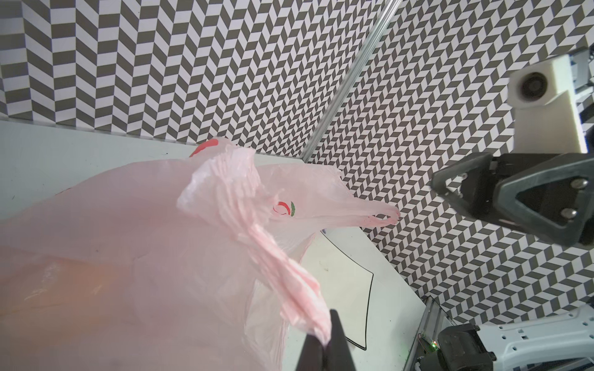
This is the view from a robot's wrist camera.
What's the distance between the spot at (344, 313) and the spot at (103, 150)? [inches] 21.9
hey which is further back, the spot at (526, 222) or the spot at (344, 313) spot at (344, 313)
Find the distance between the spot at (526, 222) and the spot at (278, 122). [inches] 27.4
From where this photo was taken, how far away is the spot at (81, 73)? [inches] 14.5
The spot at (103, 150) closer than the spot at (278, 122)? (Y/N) Y
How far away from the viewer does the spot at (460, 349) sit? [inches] 15.1
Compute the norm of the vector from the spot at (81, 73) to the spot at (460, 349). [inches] 32.6
